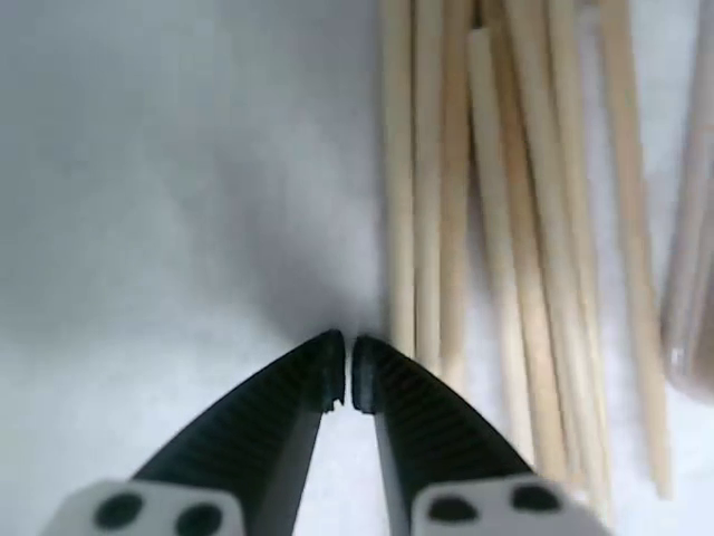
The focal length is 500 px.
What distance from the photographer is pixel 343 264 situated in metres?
0.137

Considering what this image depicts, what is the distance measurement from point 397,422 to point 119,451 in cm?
10.3

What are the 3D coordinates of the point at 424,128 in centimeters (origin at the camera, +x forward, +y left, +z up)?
(12.2, -1.4, 3.4)

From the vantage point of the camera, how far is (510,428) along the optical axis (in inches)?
5.95

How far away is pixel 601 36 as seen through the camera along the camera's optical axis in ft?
0.381

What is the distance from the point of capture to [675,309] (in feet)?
0.446

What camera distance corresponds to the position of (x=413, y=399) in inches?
4.22

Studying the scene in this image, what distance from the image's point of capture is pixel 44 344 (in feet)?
0.466

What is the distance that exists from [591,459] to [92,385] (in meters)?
0.147

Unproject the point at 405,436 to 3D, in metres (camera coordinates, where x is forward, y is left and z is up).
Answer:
(0.095, -0.007, -0.032)

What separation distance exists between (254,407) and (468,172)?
7.5 cm

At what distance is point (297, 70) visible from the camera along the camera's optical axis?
11.9cm

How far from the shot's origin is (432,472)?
0.280 feet

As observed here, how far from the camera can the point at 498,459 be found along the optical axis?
89 millimetres

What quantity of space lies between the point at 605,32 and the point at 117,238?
0.423 feet

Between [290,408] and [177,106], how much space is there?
76 millimetres

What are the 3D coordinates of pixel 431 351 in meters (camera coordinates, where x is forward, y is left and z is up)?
(0.141, -0.018, -0.023)

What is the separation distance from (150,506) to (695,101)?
0.141 meters
